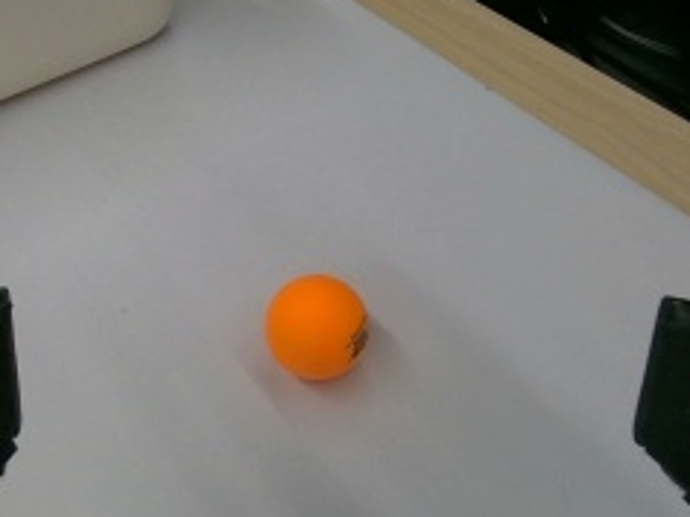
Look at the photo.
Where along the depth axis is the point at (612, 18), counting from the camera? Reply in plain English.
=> In camera coordinates, the point at (612, 18) has a depth of 151.8 centimeters.
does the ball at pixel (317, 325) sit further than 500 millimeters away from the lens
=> No
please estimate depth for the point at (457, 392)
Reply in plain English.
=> The depth of the point at (457, 392) is 25.1 centimeters.
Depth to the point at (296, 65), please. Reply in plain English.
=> Looking through the camera, the point at (296, 65) is about 37.3 centimeters away.
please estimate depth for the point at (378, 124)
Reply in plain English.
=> The distance between the lens and the point at (378, 124) is 34.6 centimeters.
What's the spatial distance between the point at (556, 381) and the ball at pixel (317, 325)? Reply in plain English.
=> A string stretched from the point at (556, 381) to the ball at pixel (317, 325) would measure 9.8 centimeters.
